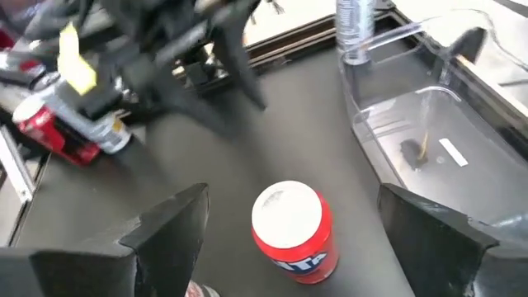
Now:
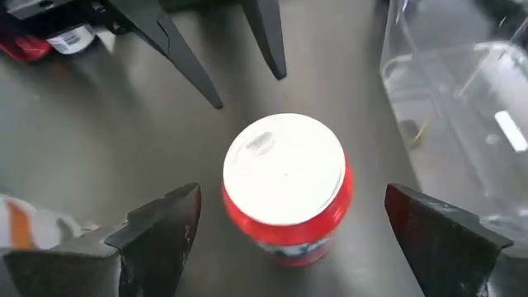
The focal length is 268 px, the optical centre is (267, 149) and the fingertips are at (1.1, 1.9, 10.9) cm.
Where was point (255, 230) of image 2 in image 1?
[276, 255]
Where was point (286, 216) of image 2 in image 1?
[293, 241]
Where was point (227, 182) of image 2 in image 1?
[255, 226]
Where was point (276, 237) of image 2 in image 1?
[289, 256]
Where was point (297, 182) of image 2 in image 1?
[297, 219]
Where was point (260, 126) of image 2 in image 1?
[272, 189]
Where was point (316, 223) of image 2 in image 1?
[313, 242]
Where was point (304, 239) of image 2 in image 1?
[308, 253]
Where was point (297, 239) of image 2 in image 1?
[303, 254]
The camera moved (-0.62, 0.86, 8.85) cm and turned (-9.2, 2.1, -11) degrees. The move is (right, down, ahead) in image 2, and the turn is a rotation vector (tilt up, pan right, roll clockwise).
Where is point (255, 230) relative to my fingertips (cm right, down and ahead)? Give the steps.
Same point in image 1: (276, 255)
Lens distortion: small
With the camera's turn undone = (276, 255) rotated by (9.2, -2.1, 11) degrees = (251, 207)
Parallax in y = 207 - 230 = -23 px
Pixels from centre = 207 - 149 = 58 px
Depth = (focal length · move down - pixels from centre · move ahead) / parallax = (268 · 0.86 - 58 · 8.85) / (-23) = (230.48 - 513.3) / (-23) = -282.82 / (-23) = 12.3 cm
Right of the camera = (x - centre x) · depth / focal length = (255 - 267) · 12.3 / 268 = -0.6 cm
Down from the camera = (y - centre y) · depth / focal length = (230 - 149) · 12.3 / 268 = 3.7 cm
Offset = (right, down, depth) - fingertips = (-0.6, 3.7, 12.3) - (1.1, 1.9, 10.9) = (-1.7, 1.8, 1.4) cm
If I closed now, would that point be between the fingertips? no
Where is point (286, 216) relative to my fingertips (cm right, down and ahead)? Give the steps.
Same point in image 1: (293, 241)
Lens distortion: small
With the camera's turn undone = (293, 241) rotated by (9.2, -2.1, 11) degrees = (269, 197)
Parallax in y = 197 - 216 = -19 px
Pixels from centre = 197 - 149 = 48 px
Depth = (focal length · move down - pixels from centre · move ahead) / parallax = (268 · 0.86 - 48 · 8.85) / (-19) = (230.48 - 424.8) / (-19) = -194.32 / (-19) = 10.2 cm
Right of the camera = (x - centre x) · depth / focal length = (286 - 267) · 10.2 / 268 = 0.7 cm
Down from the camera = (y - centre y) · depth / focal length = (216 - 149) · 10.2 / 268 = 2.5 cm
Offset = (right, down, depth) - fingertips = (0.7, 2.5, 10.2) - (1.1, 1.9, 10.9) = (-0.4, 0.6, -0.7) cm
If I closed now, would that point be between the fingertips? yes
